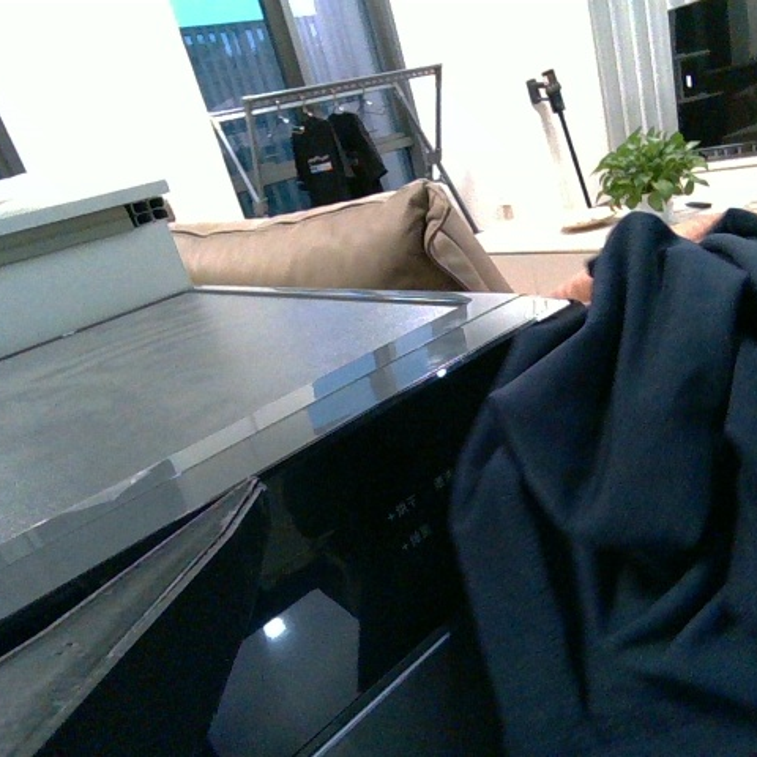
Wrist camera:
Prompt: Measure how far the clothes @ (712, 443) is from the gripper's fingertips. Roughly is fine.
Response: About 10 centimeters

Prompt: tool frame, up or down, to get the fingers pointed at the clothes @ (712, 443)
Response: Down

